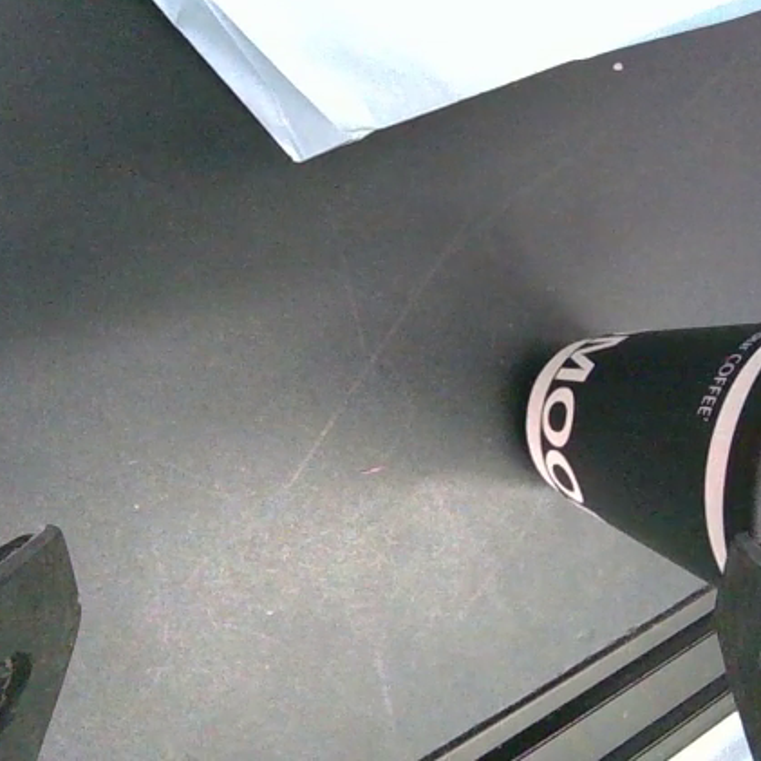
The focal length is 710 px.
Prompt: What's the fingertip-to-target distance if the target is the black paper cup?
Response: Looks like 11.7 cm.

